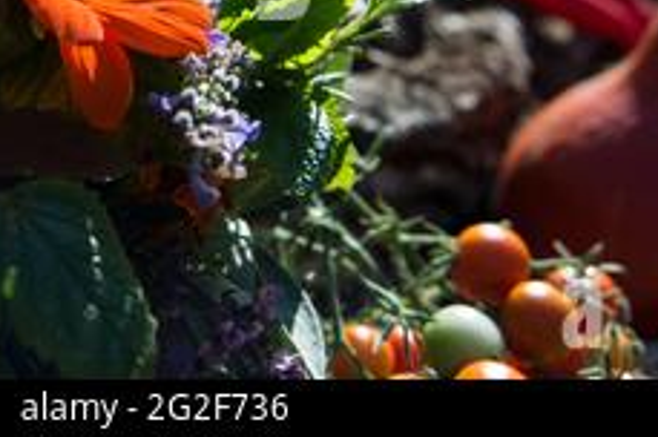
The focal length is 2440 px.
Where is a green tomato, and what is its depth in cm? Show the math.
Location: (461, 337)
Edge pixels: (426, 343), (498, 332)
Apparent size = sqrt((498 - 426)^2 + (343 - 332)^2) = 73 px
Physical size: about 2.0 cm
Depth = focal length * physical size / apparent size = 2440 * 2.0 / 73 = 66.8 cm
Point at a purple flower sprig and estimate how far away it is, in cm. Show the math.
Location: (211, 116)
Edge pixels: (208, 208), (214, 33)
Apparent size = sqrt((214 - 208)^2 + (208 - 33)^2) = 175 px
Physical size: about 4.1 cm
Depth = focal length * physical size / apparent size = 2440 * 4.1 / 175 = 57.2 cm
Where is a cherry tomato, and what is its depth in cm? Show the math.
Location: (541, 326)
Edge pixels: (518, 286), (564, 372)
Apparent size = sqrt((564 - 518)^2 + (372 - 286)^2) = 98 px
Physical size: about 2.7 cm
Depth = focal length * physical size / apparent size = 2440 * 2.7 / 98 = 67.2 cm
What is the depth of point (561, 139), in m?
0.826
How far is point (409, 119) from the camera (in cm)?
83.6
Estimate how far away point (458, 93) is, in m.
0.865
